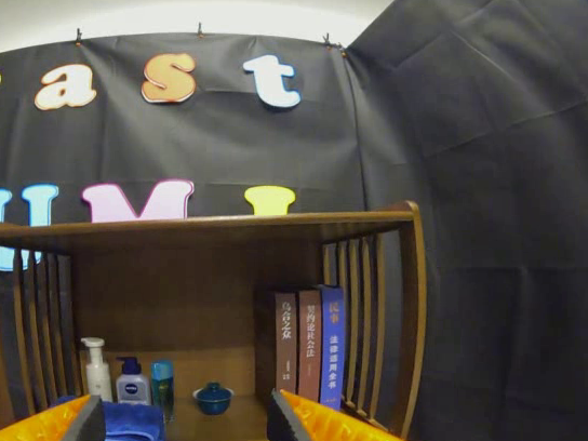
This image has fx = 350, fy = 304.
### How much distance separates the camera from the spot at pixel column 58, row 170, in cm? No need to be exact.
From the viewpoint of this photo, the spot at pixel column 58, row 170 is 97 cm away.

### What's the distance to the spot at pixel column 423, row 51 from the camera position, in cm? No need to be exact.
The spot at pixel column 423, row 51 appears at a camera distance of 107 cm.

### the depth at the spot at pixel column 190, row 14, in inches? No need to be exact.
From where the picture was taken, the spot at pixel column 190, row 14 is about 55 in away.

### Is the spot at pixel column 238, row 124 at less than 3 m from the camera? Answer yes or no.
yes

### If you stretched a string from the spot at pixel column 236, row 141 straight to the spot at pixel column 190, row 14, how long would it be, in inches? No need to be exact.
The distance separating the spot at pixel column 236, row 141 and the spot at pixel column 190, row 14 is roughly 35 in.

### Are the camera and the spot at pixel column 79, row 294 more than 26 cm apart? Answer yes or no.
yes

